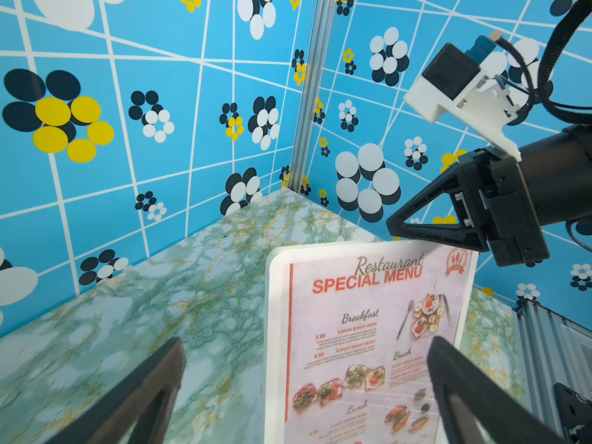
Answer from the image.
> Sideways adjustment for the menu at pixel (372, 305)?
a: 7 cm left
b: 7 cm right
b
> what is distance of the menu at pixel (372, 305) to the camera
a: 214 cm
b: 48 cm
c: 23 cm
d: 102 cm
c
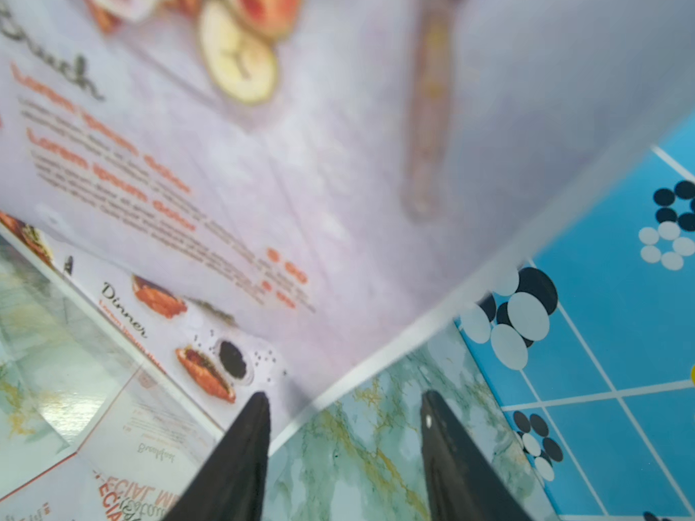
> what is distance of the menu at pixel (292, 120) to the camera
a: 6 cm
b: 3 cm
a
